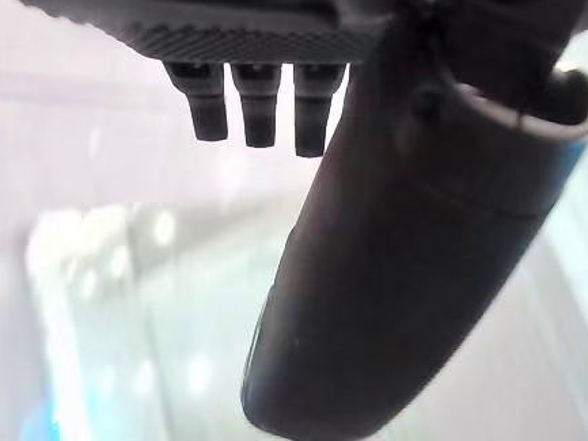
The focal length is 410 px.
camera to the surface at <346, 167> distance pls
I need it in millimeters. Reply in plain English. Along the camera's viewing axis, the surface at <346, 167> is 60 mm out.
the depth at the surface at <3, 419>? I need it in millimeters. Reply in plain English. The surface at <3, 419> sits 477 mm from the camera.
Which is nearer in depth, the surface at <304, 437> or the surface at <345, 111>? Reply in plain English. Comparing the surface at <304, 437> and the surface at <345, 111>, the smaller distance from the camera belongs to the surface at <345, 111>.
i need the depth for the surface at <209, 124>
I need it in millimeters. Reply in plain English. From the viewpoint of this photo, the surface at <209, 124> is 174 mm away.
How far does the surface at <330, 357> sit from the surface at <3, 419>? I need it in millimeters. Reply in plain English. Between the surface at <3, 419> and the surface at <330, 357>, the distance is 555 mm.
